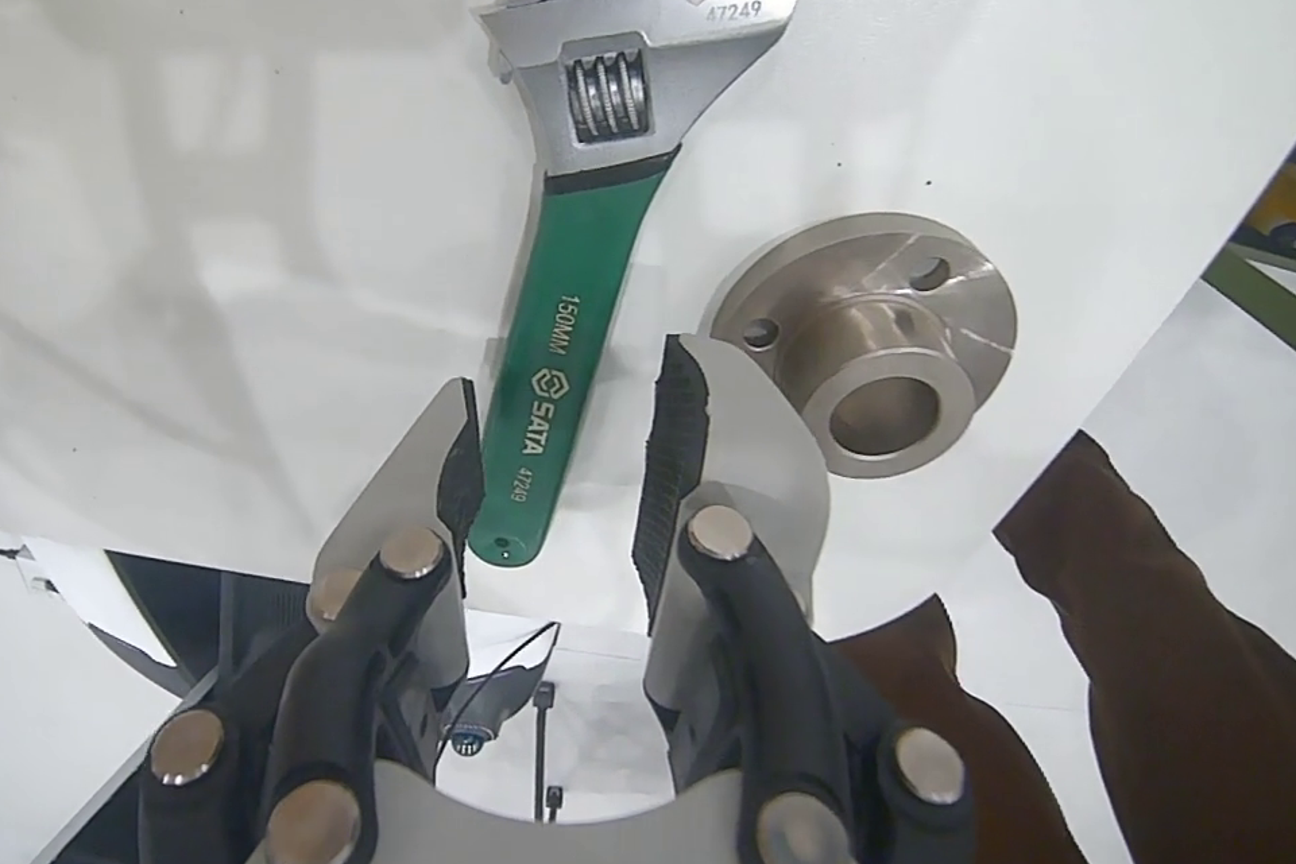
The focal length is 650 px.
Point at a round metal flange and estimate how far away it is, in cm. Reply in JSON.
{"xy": [882, 322], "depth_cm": 11.0}
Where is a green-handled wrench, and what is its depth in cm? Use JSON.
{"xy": [618, 65], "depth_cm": 9.1}
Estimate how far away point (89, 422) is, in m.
0.17
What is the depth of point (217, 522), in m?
0.18
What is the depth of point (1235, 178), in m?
0.10
